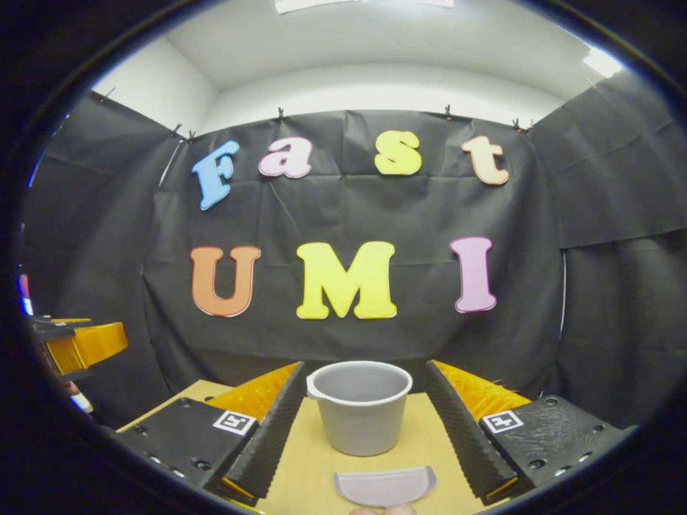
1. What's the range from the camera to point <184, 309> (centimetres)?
About 73.3 centimeters
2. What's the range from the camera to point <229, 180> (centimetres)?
About 76.8 centimeters
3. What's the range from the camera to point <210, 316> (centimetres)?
About 72.8 centimeters
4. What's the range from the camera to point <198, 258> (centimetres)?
About 74.8 centimeters
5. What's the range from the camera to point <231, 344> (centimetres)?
About 71.3 centimeters
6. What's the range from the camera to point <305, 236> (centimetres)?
About 71.1 centimeters
